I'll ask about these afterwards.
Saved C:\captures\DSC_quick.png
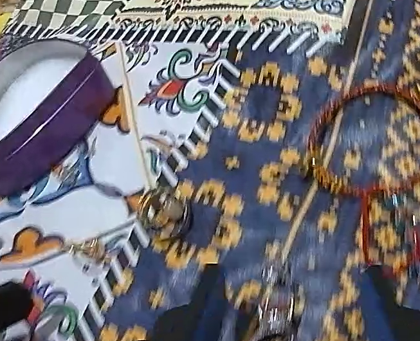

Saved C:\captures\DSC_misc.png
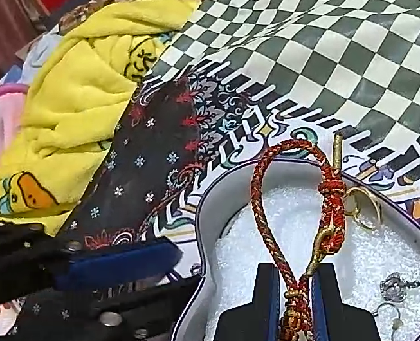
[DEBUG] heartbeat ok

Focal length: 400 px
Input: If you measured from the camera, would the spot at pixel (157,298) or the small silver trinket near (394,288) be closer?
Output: small silver trinket near (394,288)
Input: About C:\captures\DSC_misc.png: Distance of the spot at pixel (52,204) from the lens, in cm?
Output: 38.2
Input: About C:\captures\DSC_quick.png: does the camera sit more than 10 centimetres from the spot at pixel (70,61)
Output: yes
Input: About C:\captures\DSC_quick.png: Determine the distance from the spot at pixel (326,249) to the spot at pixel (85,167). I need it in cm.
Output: 13.3
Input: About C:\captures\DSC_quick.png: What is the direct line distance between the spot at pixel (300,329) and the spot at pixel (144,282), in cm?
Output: 6.7
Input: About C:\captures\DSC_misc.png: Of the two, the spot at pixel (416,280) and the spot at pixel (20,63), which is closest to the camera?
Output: spot at pixel (416,280)
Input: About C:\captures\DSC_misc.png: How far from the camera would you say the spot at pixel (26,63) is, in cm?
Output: 78.5
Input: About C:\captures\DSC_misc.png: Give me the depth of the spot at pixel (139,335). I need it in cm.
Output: 13.4
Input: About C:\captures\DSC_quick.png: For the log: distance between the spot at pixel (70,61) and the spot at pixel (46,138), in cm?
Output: 5.4
